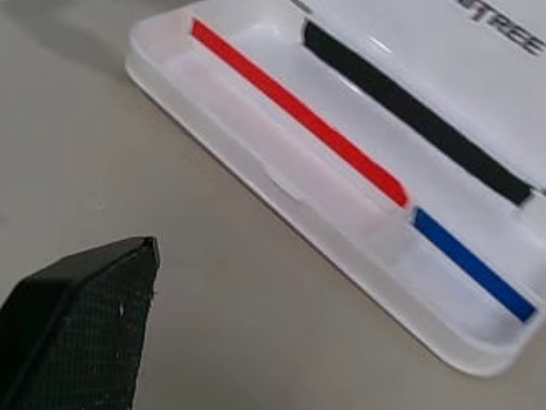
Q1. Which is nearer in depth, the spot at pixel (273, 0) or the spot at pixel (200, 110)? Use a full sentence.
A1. Looking at the spot at pixel (273, 0) and the spot at pixel (200, 110), what sits nearer the lens is the spot at pixel (200, 110).

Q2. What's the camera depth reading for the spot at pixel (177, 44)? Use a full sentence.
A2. The estimated depth of the spot at pixel (177, 44) from the camera is 29.3cm.

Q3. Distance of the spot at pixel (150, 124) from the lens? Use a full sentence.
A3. The distance from the camera to the spot at pixel (150, 124) is 26.6cm.

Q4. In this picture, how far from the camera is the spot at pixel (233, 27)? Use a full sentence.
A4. The spot at pixel (233, 27) lies at roughly 31.6cm from the camera.

